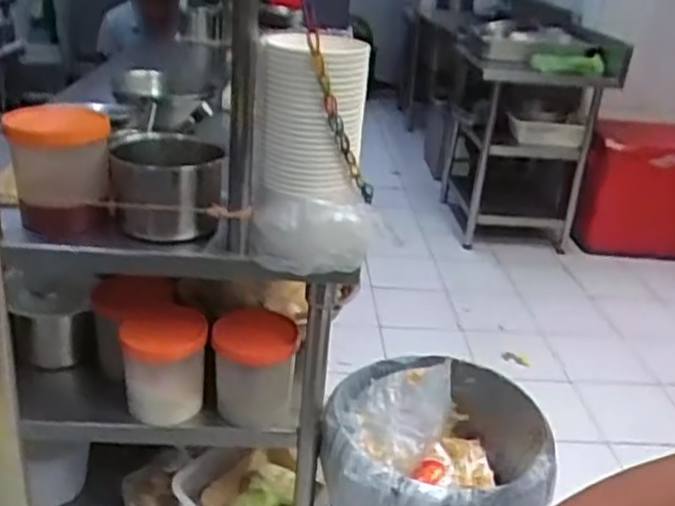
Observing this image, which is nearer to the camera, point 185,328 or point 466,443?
point 185,328

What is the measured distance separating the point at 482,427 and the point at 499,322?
1219 mm

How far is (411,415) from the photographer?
1192 mm

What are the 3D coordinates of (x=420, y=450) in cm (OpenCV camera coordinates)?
(14.1, 33.4, 118.5)

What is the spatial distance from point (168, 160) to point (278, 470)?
27.26 inches

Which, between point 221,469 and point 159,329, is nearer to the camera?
point 159,329

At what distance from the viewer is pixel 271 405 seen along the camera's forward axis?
119.4 centimetres

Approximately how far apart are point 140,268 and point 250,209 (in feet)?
0.661

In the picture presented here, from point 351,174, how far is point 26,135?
45.4 centimetres

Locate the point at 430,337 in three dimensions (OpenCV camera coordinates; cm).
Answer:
(33.6, 30.6, 254.3)

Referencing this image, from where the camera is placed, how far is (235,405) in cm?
118.9

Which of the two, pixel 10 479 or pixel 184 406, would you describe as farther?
pixel 184 406

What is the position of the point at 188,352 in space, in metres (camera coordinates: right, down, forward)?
(-0.240, 0.160, 1.123)

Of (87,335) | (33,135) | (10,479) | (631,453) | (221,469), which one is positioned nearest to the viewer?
(10,479)

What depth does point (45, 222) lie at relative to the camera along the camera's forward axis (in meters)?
1.027

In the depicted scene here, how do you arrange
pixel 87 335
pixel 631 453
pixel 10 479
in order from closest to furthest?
pixel 10 479
pixel 87 335
pixel 631 453

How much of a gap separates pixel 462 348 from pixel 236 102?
5.969ft

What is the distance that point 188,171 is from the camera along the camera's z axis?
953 mm

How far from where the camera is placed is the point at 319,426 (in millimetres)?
1145

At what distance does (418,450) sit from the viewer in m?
1.184

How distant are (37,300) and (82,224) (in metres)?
0.340

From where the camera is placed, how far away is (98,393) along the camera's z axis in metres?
1.226

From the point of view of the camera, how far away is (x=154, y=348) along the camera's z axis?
109.5 cm
